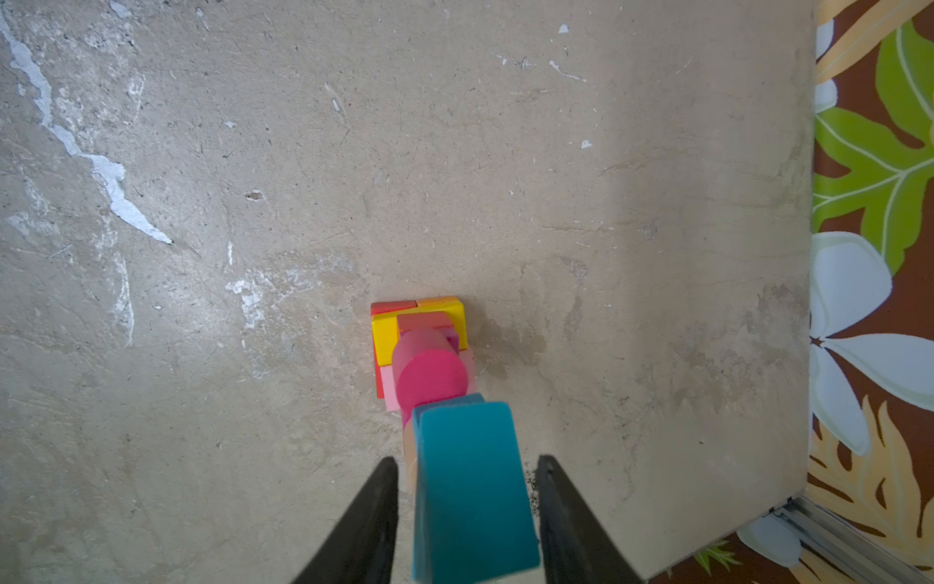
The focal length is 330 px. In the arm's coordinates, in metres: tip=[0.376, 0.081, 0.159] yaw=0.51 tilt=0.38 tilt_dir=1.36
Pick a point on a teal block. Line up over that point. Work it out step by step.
Teal block: pixel (478, 542)
Going straight down, the gripper lands at: (462, 477)
Offset right in the image ≈ -0.001 m
Offset up in the image ≈ -0.002 m
Image right, in the arm's axes = (cos(yaw), sin(yaw)) = (cos(0.51), sin(0.51)) = (0.873, 0.488)
Image up, in the arm's axes = (-sin(yaw), cos(yaw)) = (-0.488, 0.873)
Move = offset right × image right + offset up × image up = -0.001 × (0.873, 0.488) + (-0.002) × (-0.488, 0.873) = (0.000, -0.002) m
Goal = tip + move = (0.376, 0.081) + (0.000, -0.002) = (0.376, 0.079) m
Length of the move = √(0.000² + (-0.002)²) = 0.002 m
Lined up to begin with (within 0.02 m)? 0.002 < 0.02, so yes
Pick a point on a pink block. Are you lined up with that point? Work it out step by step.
Pink block: pixel (429, 372)
Going straight down, the gripper lands at: (462, 477)
Offset right in the image ≈ -0.002 m
Offset up in the image ≈ 0.013 m
Image right, in the arm's axes = (cos(yaw), sin(yaw)) = (cos(0.51), sin(0.51)) = (0.873, 0.488)
Image up, in the arm's axes = (-sin(yaw), cos(yaw)) = (-0.488, 0.873)
Move = offset right × image right + offset up × image up = -0.002 × (0.873, 0.488) + 0.013 × (-0.488, 0.873) = (-0.008, 0.010) m
Goal = tip + move = (0.376, 0.081) + (-0.008, 0.010) = (0.368, 0.091) m
Length of the move = √((-0.008)² + 0.010²) = 0.013 m
Lined up (within 0.02 m)? 0.013 < 0.02, so yes
